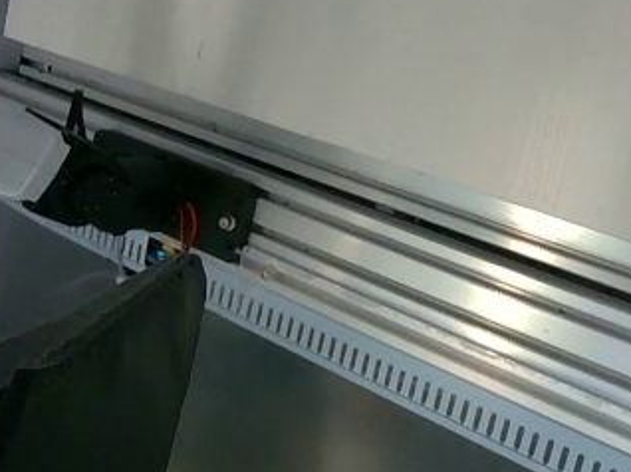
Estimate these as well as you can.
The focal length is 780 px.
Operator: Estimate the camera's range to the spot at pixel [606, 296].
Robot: 493 millimeters.
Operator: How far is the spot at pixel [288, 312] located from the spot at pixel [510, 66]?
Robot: 271 millimeters.
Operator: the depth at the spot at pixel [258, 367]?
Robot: 676 millimeters.
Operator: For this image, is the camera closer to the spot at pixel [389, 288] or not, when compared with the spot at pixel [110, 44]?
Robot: Yes.
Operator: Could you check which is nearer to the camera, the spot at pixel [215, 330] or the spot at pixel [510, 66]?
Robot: The spot at pixel [510, 66].
